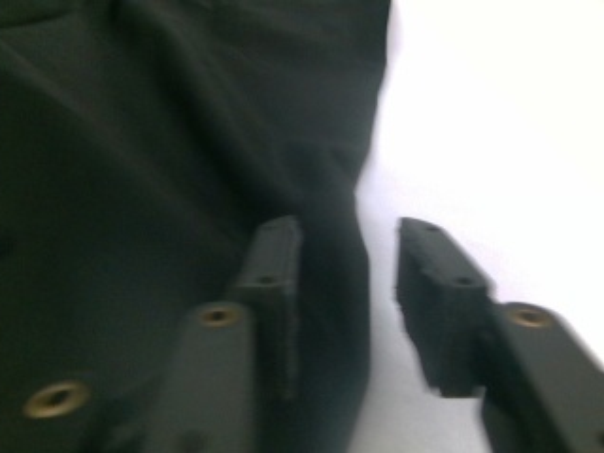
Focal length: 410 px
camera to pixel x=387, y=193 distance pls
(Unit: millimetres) 148 millimetres
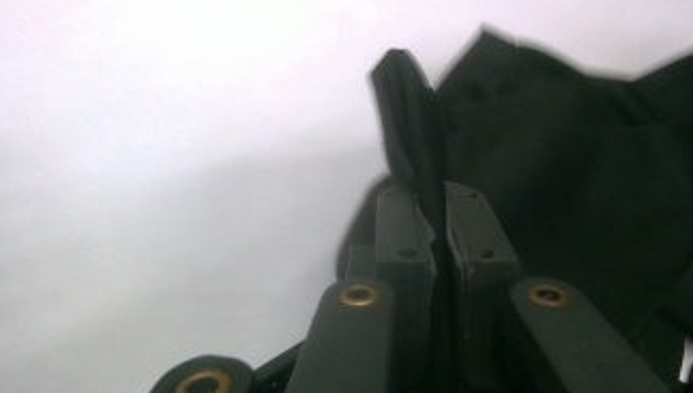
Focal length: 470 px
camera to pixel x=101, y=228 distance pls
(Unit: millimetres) 171 millimetres
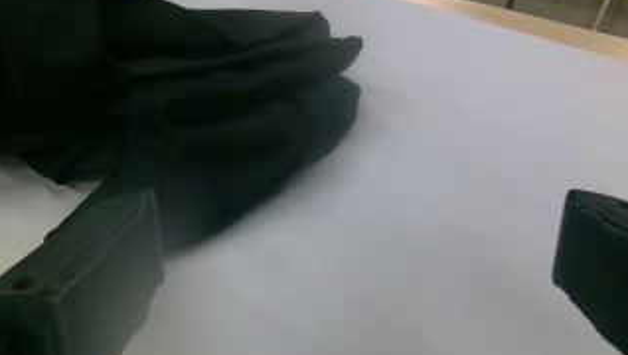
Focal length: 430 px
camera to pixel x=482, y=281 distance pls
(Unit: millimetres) 167 millimetres
